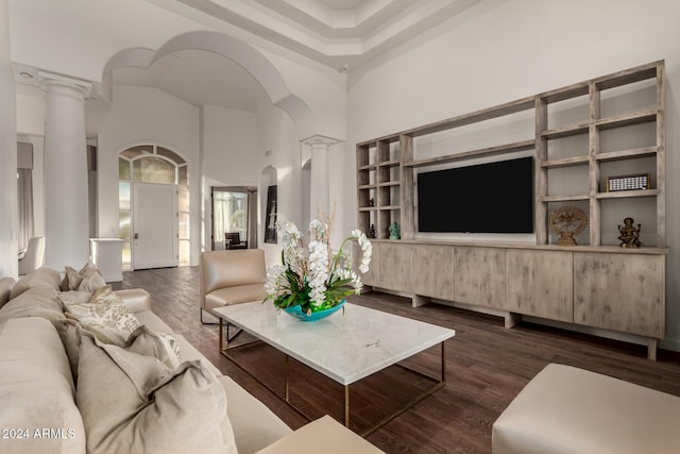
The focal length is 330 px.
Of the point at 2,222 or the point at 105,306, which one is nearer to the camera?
the point at 105,306

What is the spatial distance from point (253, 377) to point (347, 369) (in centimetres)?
112

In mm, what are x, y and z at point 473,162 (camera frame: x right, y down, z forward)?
(1664, -809, 4141)

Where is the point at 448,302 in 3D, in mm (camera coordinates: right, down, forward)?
(1446, 1002, 4406)

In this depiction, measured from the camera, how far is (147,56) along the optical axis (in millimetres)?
3836

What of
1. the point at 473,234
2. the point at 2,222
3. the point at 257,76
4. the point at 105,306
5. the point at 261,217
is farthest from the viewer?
the point at 261,217

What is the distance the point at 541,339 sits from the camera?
10.3 ft

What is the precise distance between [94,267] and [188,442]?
2592mm

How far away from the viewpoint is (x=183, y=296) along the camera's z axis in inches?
204

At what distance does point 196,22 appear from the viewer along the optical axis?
402 cm

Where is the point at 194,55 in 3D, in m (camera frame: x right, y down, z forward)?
(-2.81, -3.31, 6.43)

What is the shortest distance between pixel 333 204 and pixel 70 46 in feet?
12.2

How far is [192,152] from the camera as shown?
9.08 meters

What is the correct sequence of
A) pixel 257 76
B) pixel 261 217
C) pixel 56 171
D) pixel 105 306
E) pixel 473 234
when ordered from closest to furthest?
pixel 105 306
pixel 56 171
pixel 473 234
pixel 257 76
pixel 261 217

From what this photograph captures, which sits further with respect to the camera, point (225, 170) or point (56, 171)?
point (225, 170)

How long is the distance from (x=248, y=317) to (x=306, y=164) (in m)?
5.22

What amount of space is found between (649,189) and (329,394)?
10.1 feet

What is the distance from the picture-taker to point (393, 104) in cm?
502

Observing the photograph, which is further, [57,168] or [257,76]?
[257,76]

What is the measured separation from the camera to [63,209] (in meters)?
3.34

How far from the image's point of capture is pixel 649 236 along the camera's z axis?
295 cm

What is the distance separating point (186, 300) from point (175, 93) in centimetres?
608

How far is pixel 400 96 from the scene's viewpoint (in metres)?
4.93
